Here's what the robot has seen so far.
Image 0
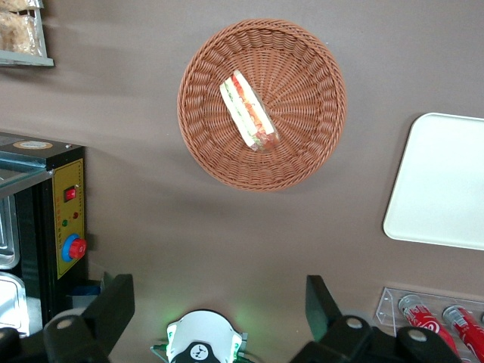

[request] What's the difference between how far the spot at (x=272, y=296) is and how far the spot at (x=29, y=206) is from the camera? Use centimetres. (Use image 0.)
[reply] roughly 20.8 centimetres
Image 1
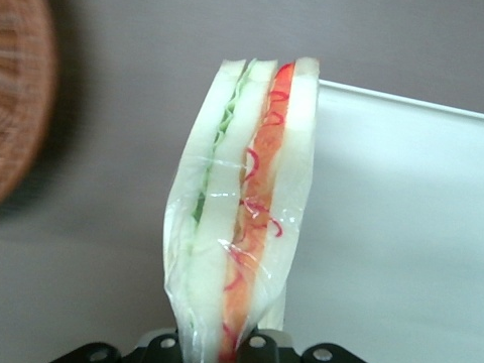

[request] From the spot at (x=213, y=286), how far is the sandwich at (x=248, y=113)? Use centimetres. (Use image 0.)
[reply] roughly 43.0 centimetres
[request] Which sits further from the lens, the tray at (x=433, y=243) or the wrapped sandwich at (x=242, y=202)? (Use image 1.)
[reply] the tray
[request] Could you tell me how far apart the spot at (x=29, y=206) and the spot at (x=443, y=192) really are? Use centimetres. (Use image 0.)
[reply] roughly 77.1 centimetres
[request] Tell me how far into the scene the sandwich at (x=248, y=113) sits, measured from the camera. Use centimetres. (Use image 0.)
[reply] roughly 46.8 centimetres
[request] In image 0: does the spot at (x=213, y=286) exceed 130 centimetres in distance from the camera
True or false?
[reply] false
